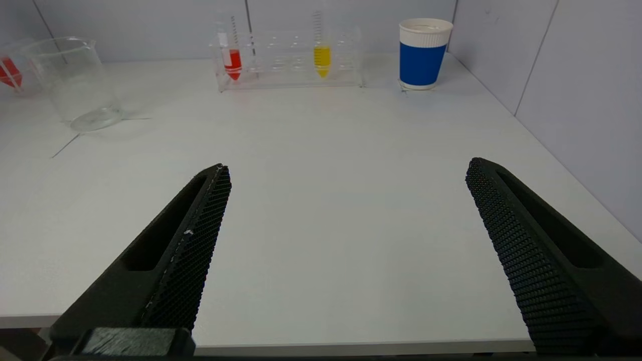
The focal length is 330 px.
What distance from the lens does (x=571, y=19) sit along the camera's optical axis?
13.29 inches

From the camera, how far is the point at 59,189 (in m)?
0.349

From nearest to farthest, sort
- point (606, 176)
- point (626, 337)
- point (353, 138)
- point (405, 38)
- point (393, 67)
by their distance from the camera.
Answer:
point (626, 337)
point (606, 176)
point (353, 138)
point (405, 38)
point (393, 67)

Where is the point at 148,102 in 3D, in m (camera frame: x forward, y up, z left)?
(0.515, 0.131, 0.278)

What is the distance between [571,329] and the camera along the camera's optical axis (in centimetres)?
6.9

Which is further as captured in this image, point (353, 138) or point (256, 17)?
point (256, 17)

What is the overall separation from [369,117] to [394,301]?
11.14 inches

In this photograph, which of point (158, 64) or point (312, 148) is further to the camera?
point (158, 64)

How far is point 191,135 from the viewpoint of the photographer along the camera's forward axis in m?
0.429

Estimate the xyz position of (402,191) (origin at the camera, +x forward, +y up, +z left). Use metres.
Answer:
(0.331, -0.007, -0.079)

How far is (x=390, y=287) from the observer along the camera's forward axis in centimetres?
24.5

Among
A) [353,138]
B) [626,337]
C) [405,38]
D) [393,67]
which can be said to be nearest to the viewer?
[626,337]

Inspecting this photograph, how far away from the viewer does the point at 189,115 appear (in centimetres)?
47.6

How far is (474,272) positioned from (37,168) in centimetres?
48.0

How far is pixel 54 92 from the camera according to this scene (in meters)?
0.407

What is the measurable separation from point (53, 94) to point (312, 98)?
338 mm

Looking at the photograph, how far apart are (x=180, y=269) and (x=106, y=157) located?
395 millimetres

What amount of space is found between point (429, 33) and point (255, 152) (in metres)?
0.293

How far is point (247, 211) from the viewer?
0.314 meters

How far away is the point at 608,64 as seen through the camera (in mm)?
296

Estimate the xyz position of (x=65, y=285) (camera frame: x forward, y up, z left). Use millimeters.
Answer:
(254, -79, 202)

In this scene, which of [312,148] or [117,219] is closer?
[117,219]
